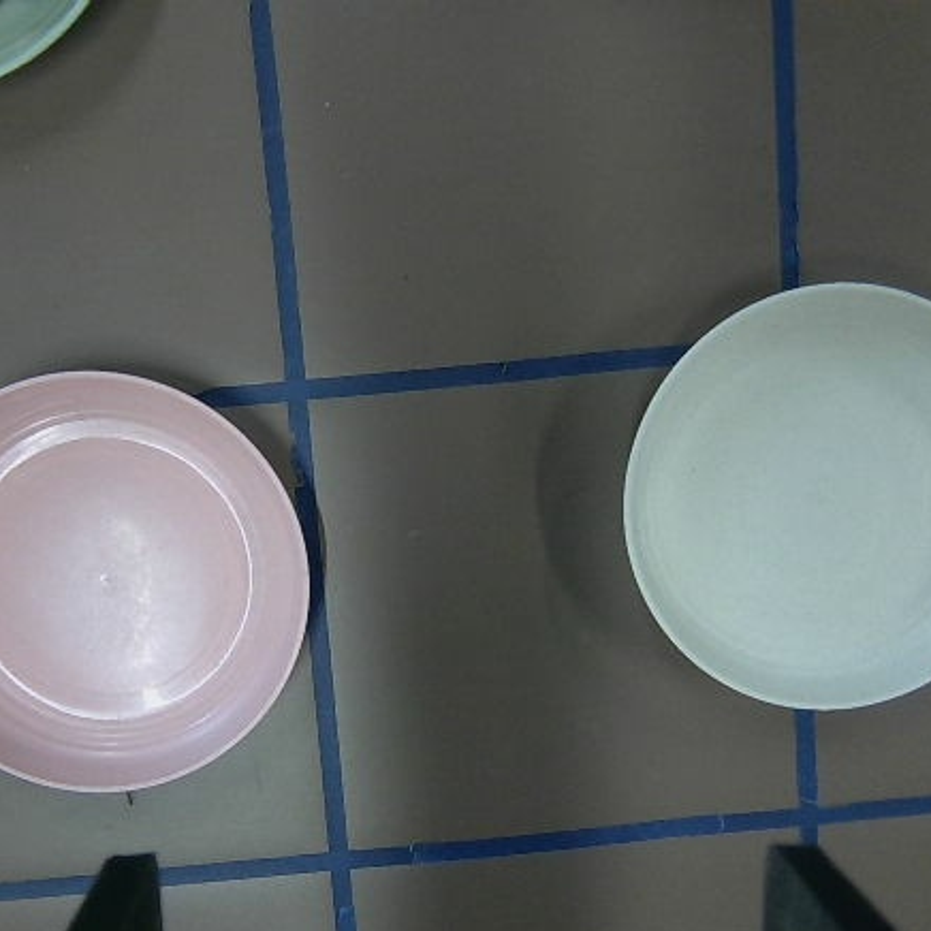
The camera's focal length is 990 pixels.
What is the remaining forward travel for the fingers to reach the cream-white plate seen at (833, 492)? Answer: ~32.9 cm
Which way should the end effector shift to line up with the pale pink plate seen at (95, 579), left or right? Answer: Left
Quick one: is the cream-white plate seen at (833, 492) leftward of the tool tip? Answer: Nope
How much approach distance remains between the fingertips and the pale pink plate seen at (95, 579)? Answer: ~33.1 cm
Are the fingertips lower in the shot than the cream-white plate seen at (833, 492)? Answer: Yep
